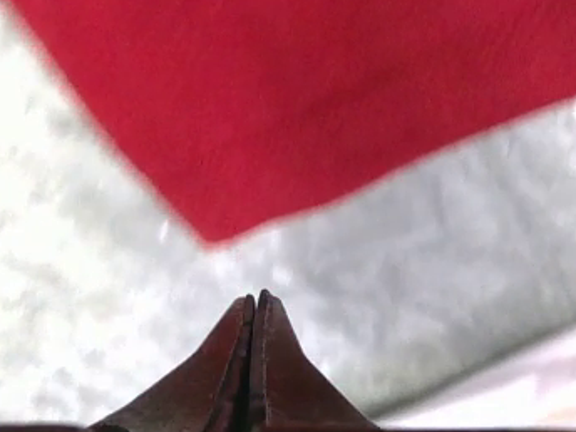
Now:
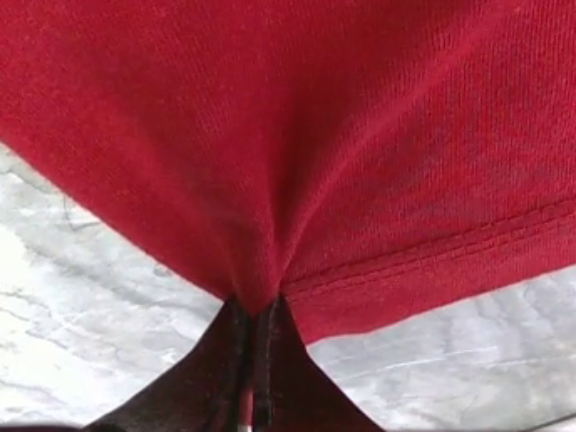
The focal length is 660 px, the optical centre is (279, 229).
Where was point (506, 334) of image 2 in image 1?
[499, 200]
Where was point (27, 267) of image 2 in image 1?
[21, 120]
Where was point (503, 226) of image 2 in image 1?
[469, 60]
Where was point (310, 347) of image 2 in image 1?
[301, 218]
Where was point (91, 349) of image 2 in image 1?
[90, 220]
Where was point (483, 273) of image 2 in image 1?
[458, 119]
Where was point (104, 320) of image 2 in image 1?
[98, 184]
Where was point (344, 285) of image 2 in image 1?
[320, 134]
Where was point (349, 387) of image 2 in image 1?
[348, 272]
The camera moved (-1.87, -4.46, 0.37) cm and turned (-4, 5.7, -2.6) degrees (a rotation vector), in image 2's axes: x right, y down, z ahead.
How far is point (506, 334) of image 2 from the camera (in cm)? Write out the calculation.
Same point in image 1: (499, 200)
Lens distortion: small
With the camera's turn undone = (499, 200) rotated by (4, -5.7, 2.6) degrees = (431, 163)
Disparity in y = 163 - 334 = -171 px
Pixels from centre = 163 - 229 = -66 px
Depth = (focal length * move down - pixels from centre * move ahead) / disparity = (660 * (-4.46) - (-66) * 0.37) / (-171) = (-2943.6 - (-24.42)) / (-171) = -2919.18 / (-171) = 17.1 cm
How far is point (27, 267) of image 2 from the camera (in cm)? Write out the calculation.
Same point in image 1: (21, 120)
Lens distortion: small
With the camera's turn undone = (21, 120) rotated by (4, -5.7, 2.6) degrees = (-56, 52)
Disparity in y = 52 - 267 = -215 px
Pixels from centre = 52 - 229 = -177 px
Depth = (focal length * move down - pixels from centre * move ahead) / disparity = (660 * (-4.46) - (-177) * 0.37) / (-215) = (-2943.6 - (-65.49)) / (-215) = -2878.11 / (-215) = 13.4 cm
